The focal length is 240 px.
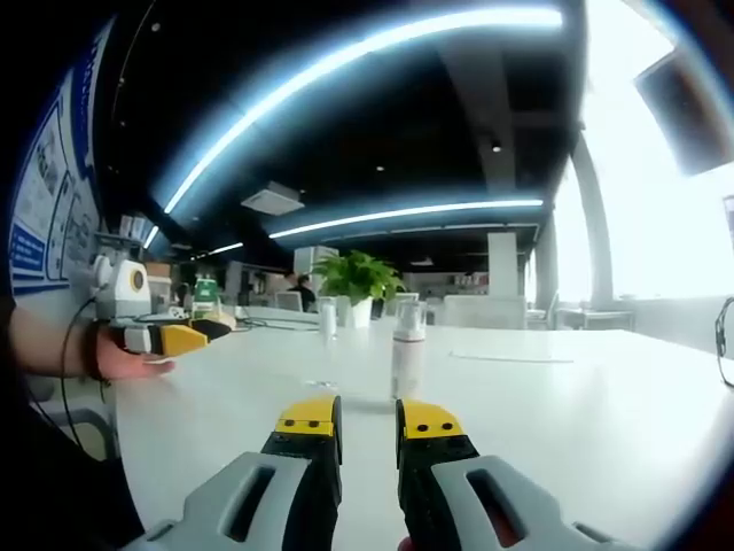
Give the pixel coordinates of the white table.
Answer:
(575, 403)

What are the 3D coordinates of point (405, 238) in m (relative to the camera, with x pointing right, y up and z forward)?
(0.589, 0.955, 5.095)

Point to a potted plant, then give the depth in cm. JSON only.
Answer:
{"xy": [358, 282], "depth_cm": 93.0}

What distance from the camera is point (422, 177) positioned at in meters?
3.128

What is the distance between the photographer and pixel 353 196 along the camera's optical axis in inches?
146.05

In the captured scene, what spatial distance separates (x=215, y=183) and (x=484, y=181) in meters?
4.135

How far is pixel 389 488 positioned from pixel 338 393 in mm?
179

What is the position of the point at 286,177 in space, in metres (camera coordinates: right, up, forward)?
(-1.342, 1.553, 3.159)

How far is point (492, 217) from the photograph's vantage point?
4.075 m

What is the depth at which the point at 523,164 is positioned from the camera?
2541mm

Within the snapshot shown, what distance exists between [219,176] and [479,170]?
3781 mm

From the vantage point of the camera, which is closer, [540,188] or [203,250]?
[540,188]

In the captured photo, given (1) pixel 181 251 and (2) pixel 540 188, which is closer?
(2) pixel 540 188

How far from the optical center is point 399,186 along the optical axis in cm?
339.3

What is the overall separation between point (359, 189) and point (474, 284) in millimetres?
3013

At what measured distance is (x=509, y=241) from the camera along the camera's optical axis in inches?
178.19

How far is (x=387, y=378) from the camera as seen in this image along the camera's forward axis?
0.359 meters

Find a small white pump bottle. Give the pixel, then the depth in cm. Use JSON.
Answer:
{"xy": [407, 349], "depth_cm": 24.0}

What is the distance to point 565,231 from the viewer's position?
8.487 ft

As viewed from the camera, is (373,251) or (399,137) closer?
(399,137)
